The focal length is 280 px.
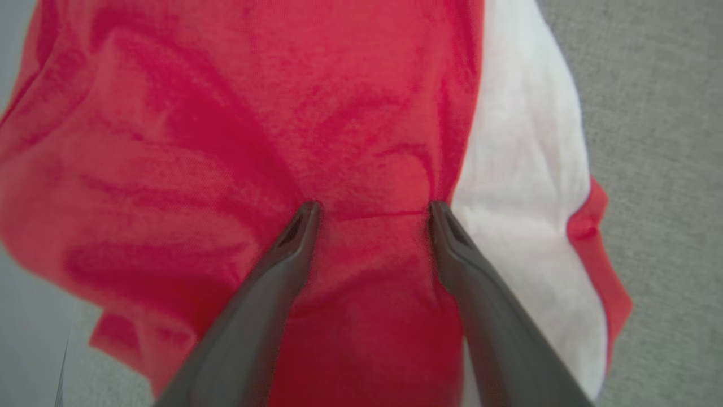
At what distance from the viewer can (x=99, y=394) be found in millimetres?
118

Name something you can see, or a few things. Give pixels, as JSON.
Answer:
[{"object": "garment", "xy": [225, 112]}]

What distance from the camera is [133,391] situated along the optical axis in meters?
0.115

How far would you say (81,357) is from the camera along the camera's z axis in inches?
4.72
